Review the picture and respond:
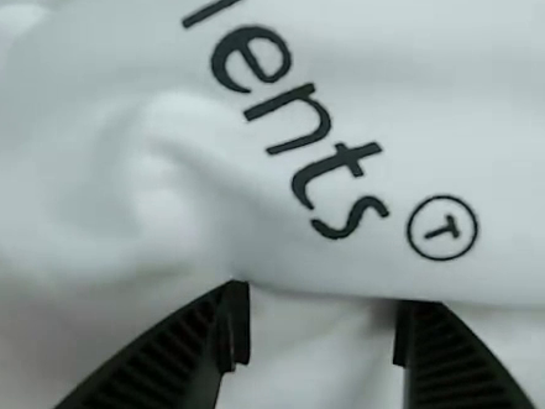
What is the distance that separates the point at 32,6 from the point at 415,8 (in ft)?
0.239

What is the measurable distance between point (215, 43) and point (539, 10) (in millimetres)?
60

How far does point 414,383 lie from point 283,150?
5.1 centimetres

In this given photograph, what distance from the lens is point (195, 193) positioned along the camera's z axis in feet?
0.393

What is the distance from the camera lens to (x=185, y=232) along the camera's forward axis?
4.85 inches

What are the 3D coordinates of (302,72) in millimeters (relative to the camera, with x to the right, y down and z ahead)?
(6, -26, 110)

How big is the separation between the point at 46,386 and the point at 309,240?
7.3 cm

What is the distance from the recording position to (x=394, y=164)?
11.4 cm

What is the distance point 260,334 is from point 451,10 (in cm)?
8.2

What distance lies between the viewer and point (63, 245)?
0.122m

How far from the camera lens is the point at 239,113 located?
0.114 metres

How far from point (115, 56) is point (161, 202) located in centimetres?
3.0

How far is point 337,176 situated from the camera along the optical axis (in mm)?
116

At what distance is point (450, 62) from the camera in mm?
108

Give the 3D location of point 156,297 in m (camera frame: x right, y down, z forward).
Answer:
(-0.027, 0.021, 0.129)

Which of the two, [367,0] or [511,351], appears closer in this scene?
[367,0]

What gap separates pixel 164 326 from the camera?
11.2 cm

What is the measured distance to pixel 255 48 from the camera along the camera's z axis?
109 millimetres

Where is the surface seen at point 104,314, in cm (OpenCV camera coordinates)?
(-3.9, 2.5, 12.9)
